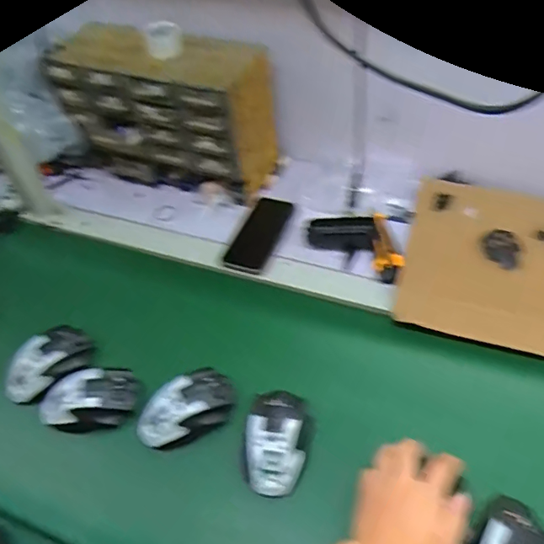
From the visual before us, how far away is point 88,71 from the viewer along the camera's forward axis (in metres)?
0.76

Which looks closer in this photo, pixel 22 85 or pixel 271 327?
pixel 22 85

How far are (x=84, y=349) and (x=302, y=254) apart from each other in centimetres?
34.7

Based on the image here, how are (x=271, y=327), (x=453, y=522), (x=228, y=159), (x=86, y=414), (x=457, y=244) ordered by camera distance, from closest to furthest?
(x=453, y=522)
(x=86, y=414)
(x=457, y=244)
(x=228, y=159)
(x=271, y=327)

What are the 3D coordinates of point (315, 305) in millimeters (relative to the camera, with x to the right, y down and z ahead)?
(81, 62, 951)

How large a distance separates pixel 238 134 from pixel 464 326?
1.398ft

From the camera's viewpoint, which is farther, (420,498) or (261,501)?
(261,501)

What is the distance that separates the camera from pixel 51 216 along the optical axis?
93.4 cm

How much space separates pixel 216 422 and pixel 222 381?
5.1 centimetres

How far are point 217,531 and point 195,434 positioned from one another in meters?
0.22

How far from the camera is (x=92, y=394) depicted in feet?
2.12

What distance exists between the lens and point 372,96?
863 millimetres

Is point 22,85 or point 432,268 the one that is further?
point 22,85

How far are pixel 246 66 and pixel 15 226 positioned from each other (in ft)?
1.72

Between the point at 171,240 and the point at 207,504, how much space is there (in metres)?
0.49

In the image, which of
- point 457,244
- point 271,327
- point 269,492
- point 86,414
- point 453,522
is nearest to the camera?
point 453,522

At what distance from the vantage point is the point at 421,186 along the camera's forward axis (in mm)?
812

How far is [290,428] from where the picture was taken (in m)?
0.57

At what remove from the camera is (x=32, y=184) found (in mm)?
871

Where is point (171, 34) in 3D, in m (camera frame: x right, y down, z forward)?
(-0.150, -0.355, 0.760)

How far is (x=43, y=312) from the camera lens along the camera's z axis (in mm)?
1031

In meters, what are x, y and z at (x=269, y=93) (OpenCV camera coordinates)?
(-0.005, -0.283, 0.810)

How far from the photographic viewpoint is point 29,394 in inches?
27.63
